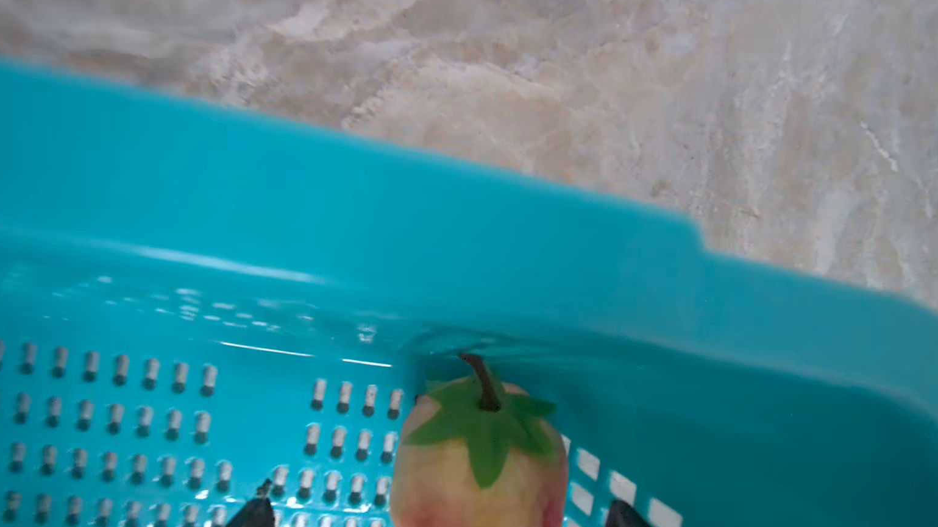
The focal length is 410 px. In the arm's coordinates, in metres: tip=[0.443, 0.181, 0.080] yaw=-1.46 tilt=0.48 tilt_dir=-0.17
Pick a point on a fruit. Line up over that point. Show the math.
Fruit: pixel (479, 505)
Going straight down, the gripper lands at: (446, 497)
Gap right in the picture ≈ 0.008 m
Gap up in the picture ≈ -0.001 m
Picture right, in the arm's axes = (cos(yaw), sin(yaw)) = (cos(-1.46), sin(-1.46)) = (0.111, -0.994)
Picture up, in the arm's axes = (-sin(yaw), cos(yaw)) = (0.994, 0.111)
Move = gap right * picture right + gap up * picture up = 0.008 * (0.111, -0.994) + (-0.001) * (0.994, 0.111) = (0.000, -0.008) m
Goal = tip + move = (0.443, 0.181) + (0.000, -0.008) = (0.443, 0.173) m
Length of the move = sqrt(0.000^2 + (-0.008)^2) = 0.008 m
Lined up before moving (within 0.02 m)? 0.008 < 0.02, so yes
